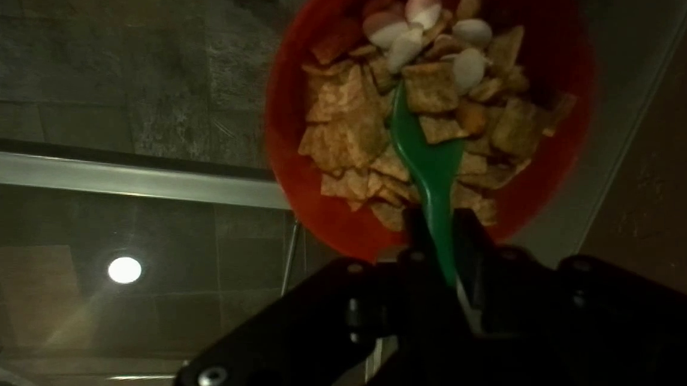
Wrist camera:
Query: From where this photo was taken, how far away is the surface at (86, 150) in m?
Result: 0.209 m from the camera.
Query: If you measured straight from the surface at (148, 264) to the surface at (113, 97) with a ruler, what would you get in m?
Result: My estimate is 0.406 m.
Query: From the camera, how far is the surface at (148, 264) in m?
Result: Approximately 1.074 m.
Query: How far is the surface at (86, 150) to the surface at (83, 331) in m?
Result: That's roughly 1.118 m.
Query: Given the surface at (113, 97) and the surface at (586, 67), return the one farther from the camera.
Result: The surface at (113, 97), by depth.
